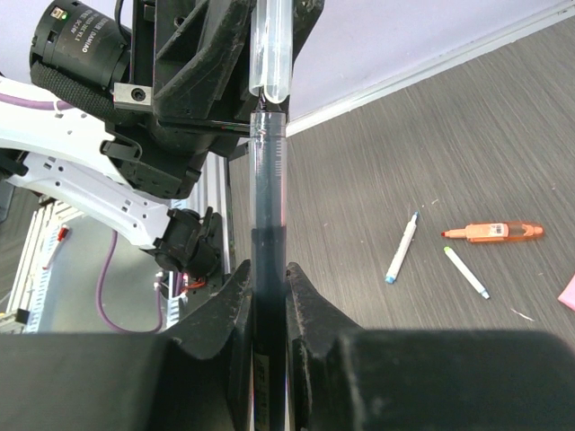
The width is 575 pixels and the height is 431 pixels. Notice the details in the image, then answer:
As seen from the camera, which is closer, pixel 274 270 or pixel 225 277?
pixel 274 270

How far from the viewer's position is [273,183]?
10.1cm

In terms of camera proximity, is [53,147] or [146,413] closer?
[146,413]

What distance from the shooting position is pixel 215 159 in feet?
2.683

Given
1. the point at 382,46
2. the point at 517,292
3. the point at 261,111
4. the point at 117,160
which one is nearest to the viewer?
the point at 261,111

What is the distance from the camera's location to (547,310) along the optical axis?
1.473 ft

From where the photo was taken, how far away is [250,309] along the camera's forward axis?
10.5 cm

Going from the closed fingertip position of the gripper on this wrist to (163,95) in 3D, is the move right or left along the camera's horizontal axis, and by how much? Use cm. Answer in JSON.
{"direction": "left", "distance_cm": 3.9}

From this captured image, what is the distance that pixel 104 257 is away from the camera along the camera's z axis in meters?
0.811

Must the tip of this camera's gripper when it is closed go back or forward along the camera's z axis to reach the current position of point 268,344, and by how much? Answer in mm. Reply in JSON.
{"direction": "back", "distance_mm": 42}

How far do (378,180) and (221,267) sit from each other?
30.0 centimetres

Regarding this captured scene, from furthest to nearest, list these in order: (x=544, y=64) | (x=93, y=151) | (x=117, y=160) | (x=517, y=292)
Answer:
(x=544, y=64) → (x=517, y=292) → (x=93, y=151) → (x=117, y=160)

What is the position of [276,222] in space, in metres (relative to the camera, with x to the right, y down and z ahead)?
(-0.003, 0.002, 0.103)

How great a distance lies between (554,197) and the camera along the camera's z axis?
0.506 meters

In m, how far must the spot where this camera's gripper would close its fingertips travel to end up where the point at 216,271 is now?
0.531

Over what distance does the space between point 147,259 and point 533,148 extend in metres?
0.675

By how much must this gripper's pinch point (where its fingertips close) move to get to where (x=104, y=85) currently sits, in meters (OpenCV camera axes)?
(-0.102, -0.098, 0.080)

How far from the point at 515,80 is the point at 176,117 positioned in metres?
0.630

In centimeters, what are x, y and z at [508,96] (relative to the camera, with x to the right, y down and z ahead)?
(34.0, -18.3, 60.5)

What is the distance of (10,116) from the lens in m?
0.333

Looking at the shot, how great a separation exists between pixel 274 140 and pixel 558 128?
0.596 m

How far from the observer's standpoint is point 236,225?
27.90 inches

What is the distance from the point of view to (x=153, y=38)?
0.178 meters

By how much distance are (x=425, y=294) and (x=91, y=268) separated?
2.194ft

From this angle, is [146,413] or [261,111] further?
[261,111]

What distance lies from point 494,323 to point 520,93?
35.8 cm

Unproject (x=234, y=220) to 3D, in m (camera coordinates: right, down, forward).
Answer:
(-0.099, 0.009, 0.717)
